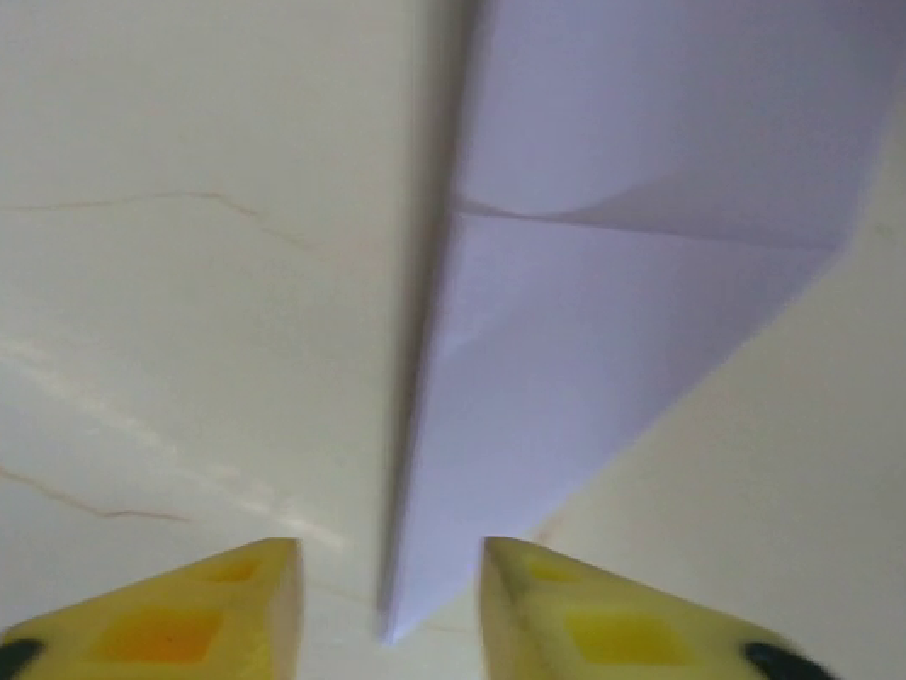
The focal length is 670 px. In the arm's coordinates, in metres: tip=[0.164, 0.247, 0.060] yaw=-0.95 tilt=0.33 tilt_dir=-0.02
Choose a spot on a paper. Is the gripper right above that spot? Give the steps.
Paper: pixel (682, 85)
Spot straight below the gripper: (345, 448)
Offset right in the picture ≈ 0.069 m
Offset up in the picture ≈ 0.074 m
Picture right, in the arm's axes = (cos(yaw), sin(yaw)) = (cos(-0.95), sin(-0.95)) = (0.582, -0.813)
Picture up, in the arm's axes = (-sin(yaw), cos(yaw)) = (0.813, 0.582)
Move = offset right × picture right + offset up × picture up = 0.069 × (0.582, -0.813) + 0.074 × (0.813, 0.582) = (0.100, -0.013) m
Target = tip + move = (0.164, 0.247) + (0.100, -0.013) = (0.264, 0.234) m
Length of the move = √(0.100² + (-0.013)²) = 0.101 m
Lined up (within 0.02 m)? 0.101 ≥ 0.02, so no
